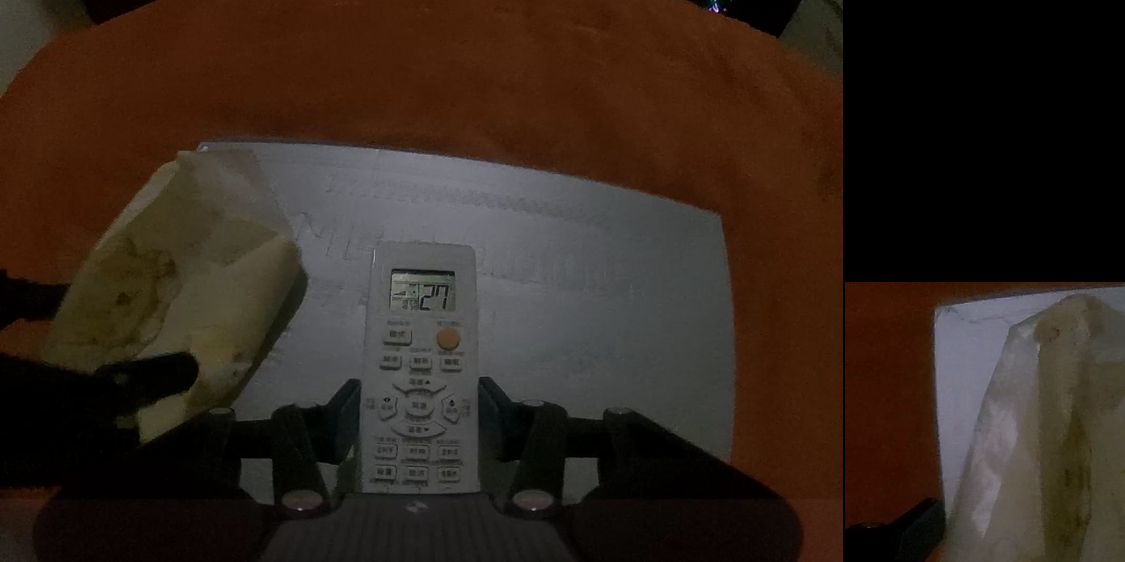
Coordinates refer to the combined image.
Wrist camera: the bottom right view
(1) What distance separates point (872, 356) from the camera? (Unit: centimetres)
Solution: 26.4 cm.
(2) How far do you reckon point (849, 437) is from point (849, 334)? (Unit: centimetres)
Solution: 8.2 cm.
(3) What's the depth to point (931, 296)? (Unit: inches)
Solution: 11.0 in.
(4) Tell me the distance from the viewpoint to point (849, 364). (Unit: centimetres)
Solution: 26.3 cm.
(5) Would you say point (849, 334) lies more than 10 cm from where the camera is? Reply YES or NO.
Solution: YES.
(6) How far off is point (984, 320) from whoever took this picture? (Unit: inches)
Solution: 9.7 in.
